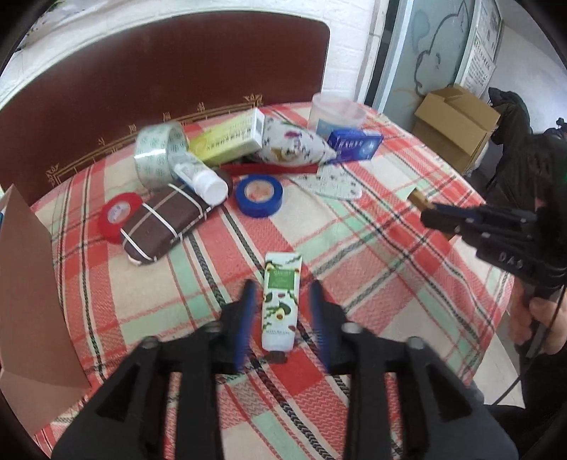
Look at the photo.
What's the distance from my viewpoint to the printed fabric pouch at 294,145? About 23.5 cm.
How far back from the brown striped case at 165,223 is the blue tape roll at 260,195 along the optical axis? Depth difference is 5.0 cm.
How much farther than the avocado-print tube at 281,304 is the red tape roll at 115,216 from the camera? Around 3.5 cm, I think.
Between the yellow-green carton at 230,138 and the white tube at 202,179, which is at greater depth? The yellow-green carton sits farther back.
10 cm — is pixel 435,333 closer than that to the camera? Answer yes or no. No
